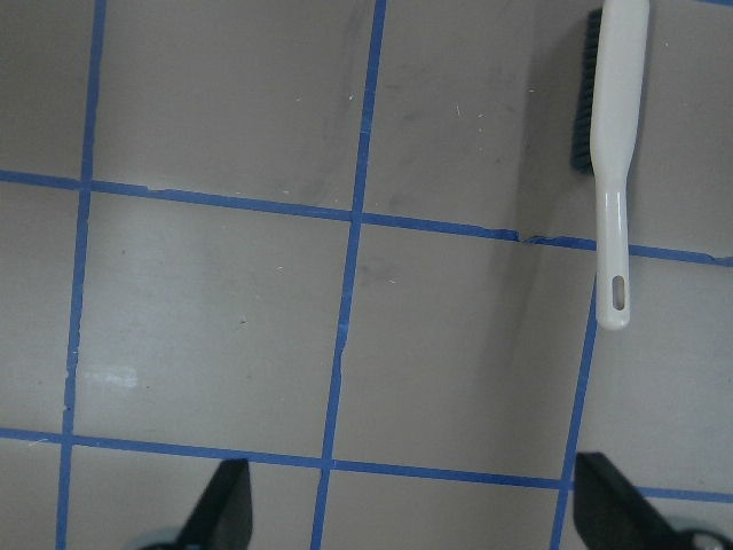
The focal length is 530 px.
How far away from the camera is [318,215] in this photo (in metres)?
0.488

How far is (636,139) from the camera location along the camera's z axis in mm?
494

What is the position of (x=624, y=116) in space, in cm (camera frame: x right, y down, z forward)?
(21.4, -13.4, 44.3)

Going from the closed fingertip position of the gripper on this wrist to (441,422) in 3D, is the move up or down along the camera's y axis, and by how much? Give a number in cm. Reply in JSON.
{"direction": "down", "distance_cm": 8.3}

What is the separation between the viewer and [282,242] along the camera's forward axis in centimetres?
48.8

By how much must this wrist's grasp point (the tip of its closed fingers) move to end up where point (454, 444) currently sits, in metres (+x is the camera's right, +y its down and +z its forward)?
(0.072, 0.105, 0.358)

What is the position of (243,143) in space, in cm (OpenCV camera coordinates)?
(-11.2, -12.0, 47.7)

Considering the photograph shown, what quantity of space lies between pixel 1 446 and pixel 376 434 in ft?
1.156

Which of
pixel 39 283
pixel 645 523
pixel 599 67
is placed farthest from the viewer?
pixel 39 283

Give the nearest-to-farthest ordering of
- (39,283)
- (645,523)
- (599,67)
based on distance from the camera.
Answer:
(645,523)
(599,67)
(39,283)

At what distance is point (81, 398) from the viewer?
495mm

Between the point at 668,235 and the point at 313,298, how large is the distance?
343mm

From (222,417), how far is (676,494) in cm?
46.0

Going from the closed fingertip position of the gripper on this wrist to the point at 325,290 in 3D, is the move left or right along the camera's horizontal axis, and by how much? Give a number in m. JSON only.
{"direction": "left", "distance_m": 0.051}

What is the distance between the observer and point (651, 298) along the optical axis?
51.2 centimetres

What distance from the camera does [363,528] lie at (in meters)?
0.523

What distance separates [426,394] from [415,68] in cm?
30.3

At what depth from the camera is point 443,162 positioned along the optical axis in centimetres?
48.8

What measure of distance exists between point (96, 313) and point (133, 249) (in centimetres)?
6.9

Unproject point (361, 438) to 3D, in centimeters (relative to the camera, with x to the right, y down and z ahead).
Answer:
(-0.6, 15.5, 51.3)

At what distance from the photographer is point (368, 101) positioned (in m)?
0.479

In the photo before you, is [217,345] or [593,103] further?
[217,345]

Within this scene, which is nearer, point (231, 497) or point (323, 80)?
point (231, 497)

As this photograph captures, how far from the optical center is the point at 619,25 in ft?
1.422

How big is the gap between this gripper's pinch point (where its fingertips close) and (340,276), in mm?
341

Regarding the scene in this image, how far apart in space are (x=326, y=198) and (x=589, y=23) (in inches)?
11.27
